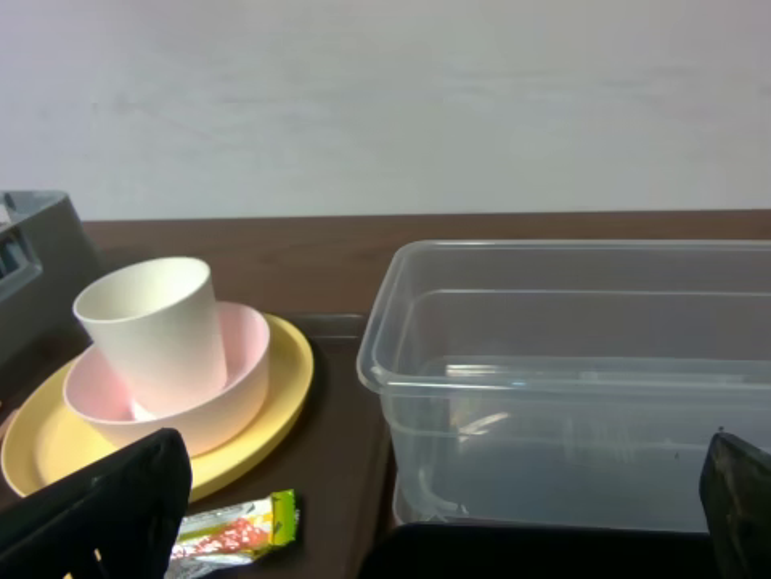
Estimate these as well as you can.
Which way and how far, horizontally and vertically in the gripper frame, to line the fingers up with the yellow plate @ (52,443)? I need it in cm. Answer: Left: 23.9 centimetres and down: 14.7 centimetres
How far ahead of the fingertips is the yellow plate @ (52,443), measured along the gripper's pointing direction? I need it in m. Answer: About 0.175 metres
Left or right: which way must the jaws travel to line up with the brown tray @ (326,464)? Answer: Left
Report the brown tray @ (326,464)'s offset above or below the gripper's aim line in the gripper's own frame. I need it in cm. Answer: Down: 14.9 centimetres
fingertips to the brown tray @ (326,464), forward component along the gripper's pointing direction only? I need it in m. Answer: About 0.162 metres
